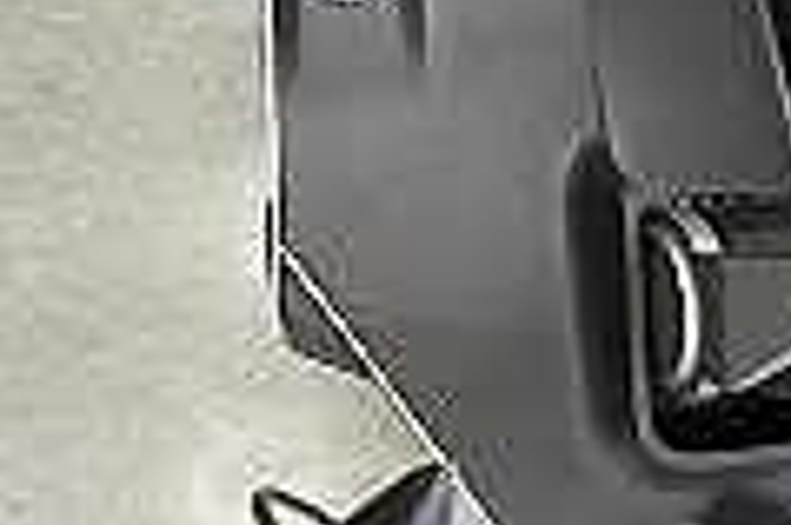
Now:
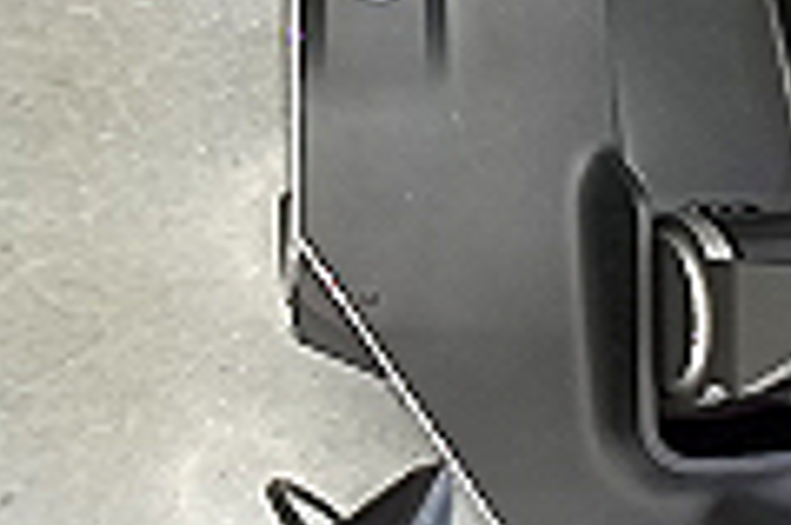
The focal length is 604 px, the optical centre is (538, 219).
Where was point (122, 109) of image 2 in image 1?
[109, 114]
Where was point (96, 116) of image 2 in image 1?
[83, 122]
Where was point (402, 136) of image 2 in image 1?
[383, 139]
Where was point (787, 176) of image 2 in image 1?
[780, 162]
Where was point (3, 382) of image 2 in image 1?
[6, 390]
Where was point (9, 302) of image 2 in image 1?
[8, 312]
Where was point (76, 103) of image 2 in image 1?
[62, 109]
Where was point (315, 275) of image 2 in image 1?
[301, 285]
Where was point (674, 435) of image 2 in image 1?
[668, 429]
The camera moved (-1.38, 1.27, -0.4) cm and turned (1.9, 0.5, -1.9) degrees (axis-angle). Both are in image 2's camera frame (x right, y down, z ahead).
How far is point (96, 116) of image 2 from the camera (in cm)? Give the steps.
Match in image 1: (83, 122)
Lens distortion: small
With the camera's turn undone = (83, 122) rotated by (-1.9, -0.5, 1.9) degrees = (80, 127)
Disparity in x = 80 − 96 = -16 px
Pixels from centre = 80 − 538 = -458 px
Depth = (focal length × move right − pixels from centre × move ahead) / disparity = (604 × (-1.38) − (-458) × (-0.4)) / (-16) = (-833.52 − 183.2) / (-16) = -1016.72 / (-16) = 63.5 cm
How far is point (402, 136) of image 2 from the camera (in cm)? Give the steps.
Match in image 1: (383, 139)
Lens distortion: small
With the camera's turn undone = (383, 139) rotated by (-1.9, -0.5, 1.9) degrees = (380, 154)
Disparity in x = 380 − 402 = -22 px
Pixels from centre = 380 − 538 = -158 px
Depth = (focal length × move right − pixels from centre × move ahead) / disparity = (604 × (-1.38) − (-158) × (-0.4)) / (-22) = (-833.52 − 63.2) / (-22) = -896.72 / (-22) = 40.8 cm
